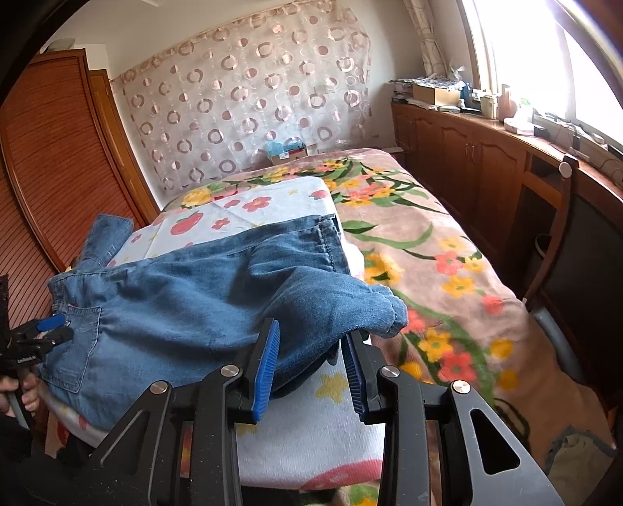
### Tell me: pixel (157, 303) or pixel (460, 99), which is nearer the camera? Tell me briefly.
pixel (157, 303)

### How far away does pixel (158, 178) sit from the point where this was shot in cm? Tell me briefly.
Approximately 188.2 centimeters.

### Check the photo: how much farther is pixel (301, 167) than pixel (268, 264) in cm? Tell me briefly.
Approximately 104.1 centimeters.

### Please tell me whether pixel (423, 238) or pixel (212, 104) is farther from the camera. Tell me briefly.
I'd go with pixel (212, 104).

